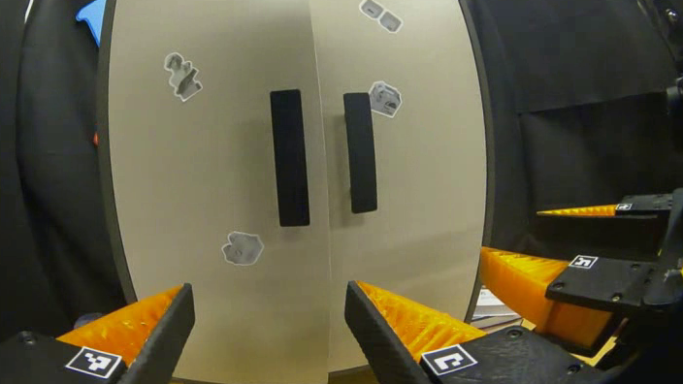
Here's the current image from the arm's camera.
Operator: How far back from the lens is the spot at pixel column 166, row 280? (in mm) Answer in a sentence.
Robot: The spot at pixel column 166, row 280 has a depth from the camera of 257 millimetres.
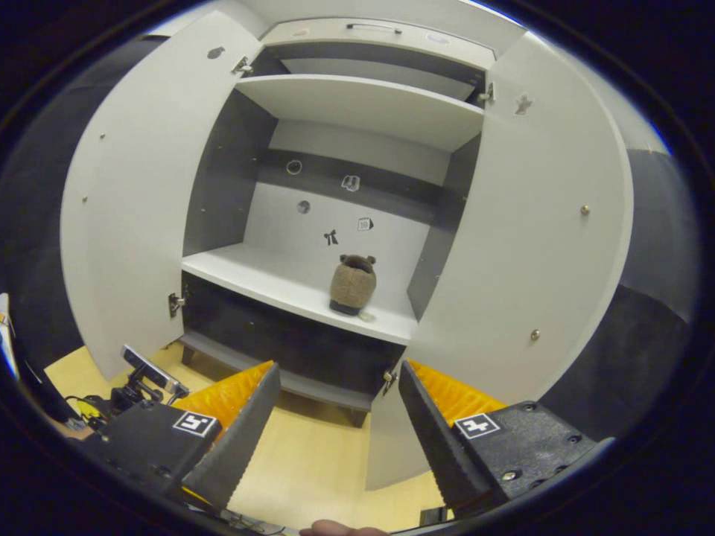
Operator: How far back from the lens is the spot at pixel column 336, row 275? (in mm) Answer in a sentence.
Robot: The spot at pixel column 336, row 275 has a depth from the camera of 403 millimetres.
